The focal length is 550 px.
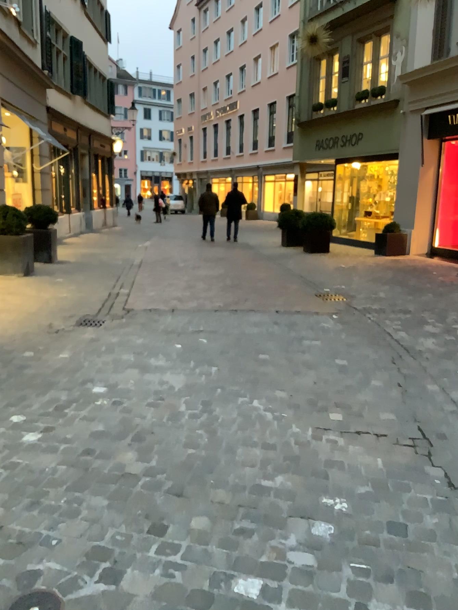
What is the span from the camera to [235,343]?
4769 millimetres

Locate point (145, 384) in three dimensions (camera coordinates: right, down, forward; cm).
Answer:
(-57, 54, 373)

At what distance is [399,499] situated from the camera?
243 centimetres

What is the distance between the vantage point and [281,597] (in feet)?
5.94

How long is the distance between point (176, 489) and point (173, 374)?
1.55 metres

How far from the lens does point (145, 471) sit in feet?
8.46

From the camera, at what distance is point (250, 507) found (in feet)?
7.61

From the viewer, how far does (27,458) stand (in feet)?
8.87

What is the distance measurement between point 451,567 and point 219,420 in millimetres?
1489

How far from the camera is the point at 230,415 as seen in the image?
129 inches

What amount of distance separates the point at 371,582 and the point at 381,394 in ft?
6.34

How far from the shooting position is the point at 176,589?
1.82 meters

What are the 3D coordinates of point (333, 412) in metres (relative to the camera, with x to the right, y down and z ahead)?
(0.64, 0.66, 3.38)

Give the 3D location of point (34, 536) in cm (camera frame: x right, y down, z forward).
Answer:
(-73, 87, 208)

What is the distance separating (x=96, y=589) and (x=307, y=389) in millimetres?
2209

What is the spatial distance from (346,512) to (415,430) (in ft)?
3.48

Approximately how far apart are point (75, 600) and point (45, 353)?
9.49 feet

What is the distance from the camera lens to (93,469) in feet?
8.49
